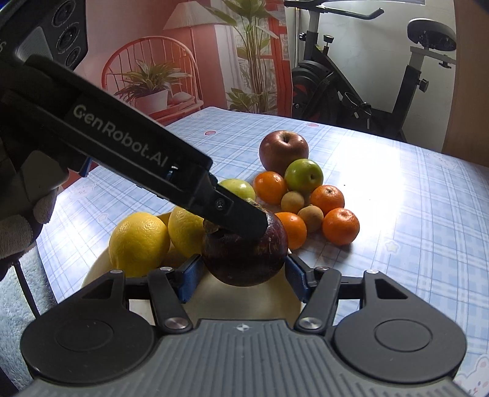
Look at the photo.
With respect to the camera, is the exercise bike @ (325, 97) moved farther or closer when it's brought to the green apple @ (303, 174)? closer
is the exercise bike @ (325, 97) down or up from the green apple @ (303, 174) in the frame up
With the gripper fingers opening to 9 cm, is the green apple @ (303, 174) narrow enough to fit between them? Answer yes or no. yes
Move the exercise bike @ (325, 97), not the camera: which way, horizontally, gets it centred in the image? left
